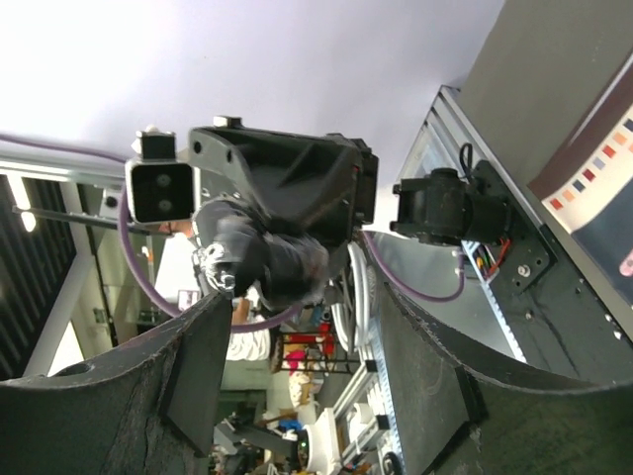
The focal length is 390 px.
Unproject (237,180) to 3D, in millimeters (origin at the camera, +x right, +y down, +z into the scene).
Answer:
(-40, -31, 198)

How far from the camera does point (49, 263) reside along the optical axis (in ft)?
12.706

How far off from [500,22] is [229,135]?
1.736 ft

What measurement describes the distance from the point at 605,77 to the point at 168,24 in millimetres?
570

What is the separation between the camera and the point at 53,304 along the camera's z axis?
4002mm

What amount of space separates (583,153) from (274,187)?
0.384 m

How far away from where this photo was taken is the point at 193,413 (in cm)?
9.7

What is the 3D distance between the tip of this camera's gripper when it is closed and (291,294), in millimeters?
15

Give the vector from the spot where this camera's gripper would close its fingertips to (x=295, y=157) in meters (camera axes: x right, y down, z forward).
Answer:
(-0.008, -0.066, 0.065)

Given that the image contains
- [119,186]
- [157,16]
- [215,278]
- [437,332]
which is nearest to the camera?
[437,332]

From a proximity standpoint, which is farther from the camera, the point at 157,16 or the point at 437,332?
the point at 157,16

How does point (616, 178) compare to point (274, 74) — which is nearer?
point (616, 178)

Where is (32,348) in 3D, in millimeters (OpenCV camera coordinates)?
(-2832, 1077, 3815)

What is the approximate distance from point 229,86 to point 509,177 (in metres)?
0.464

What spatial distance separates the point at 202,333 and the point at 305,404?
13.356 feet

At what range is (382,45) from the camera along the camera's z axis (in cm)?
63.5

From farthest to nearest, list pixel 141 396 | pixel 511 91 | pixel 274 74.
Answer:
pixel 274 74
pixel 511 91
pixel 141 396

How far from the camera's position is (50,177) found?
0.731m

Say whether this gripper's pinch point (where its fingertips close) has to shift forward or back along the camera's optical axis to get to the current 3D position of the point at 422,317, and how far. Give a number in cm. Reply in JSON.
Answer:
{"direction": "back", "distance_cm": 4.0}

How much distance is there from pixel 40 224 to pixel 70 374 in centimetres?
441.6

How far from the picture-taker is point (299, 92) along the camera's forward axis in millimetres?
680

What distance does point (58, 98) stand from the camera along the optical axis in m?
0.635

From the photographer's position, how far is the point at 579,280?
39.6 cm

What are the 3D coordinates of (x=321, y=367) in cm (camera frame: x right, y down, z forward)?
(5.1, 116.5, 355.6)

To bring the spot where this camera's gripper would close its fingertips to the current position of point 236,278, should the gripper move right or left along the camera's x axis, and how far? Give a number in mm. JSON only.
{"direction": "left", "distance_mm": 22}

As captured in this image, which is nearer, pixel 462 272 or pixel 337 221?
pixel 337 221

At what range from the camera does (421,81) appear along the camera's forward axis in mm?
689
